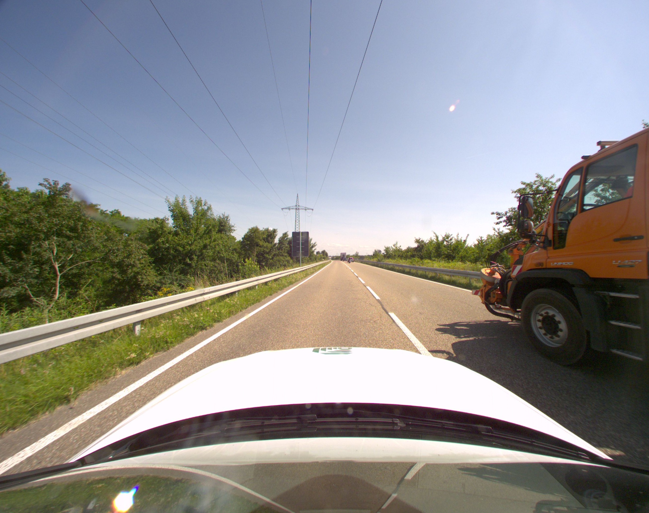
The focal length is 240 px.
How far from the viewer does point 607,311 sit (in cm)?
281

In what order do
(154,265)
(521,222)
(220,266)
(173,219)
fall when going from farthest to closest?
(220,266) → (173,219) → (154,265) → (521,222)

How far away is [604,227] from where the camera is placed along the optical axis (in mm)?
2832

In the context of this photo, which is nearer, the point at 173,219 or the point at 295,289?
the point at 295,289

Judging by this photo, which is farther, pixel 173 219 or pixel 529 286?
pixel 173 219

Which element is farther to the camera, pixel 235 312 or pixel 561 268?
pixel 235 312

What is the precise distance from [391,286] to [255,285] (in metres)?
6.72

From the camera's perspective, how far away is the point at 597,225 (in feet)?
9.59

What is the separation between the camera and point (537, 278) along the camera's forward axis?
405 cm

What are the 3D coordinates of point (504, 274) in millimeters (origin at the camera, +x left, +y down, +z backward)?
(-3336, 374, -4618)

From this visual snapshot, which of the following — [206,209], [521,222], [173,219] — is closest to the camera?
[521,222]

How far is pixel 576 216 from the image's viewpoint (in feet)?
10.4

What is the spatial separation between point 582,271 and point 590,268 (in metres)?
0.08

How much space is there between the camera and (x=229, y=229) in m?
26.8

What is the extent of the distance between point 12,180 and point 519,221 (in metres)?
16.8

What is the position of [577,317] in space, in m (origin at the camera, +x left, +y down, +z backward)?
(-3.13, 0.78, -3.07)

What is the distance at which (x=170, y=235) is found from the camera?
14.9 meters

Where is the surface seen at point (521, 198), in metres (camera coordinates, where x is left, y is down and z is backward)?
(-3.19, -0.92, -4.03)

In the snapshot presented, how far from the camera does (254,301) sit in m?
8.11

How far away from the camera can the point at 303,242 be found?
32216 mm

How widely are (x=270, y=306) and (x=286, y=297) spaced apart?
189 cm

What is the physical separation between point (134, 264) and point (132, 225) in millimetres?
37460

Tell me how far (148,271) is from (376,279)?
13311 millimetres
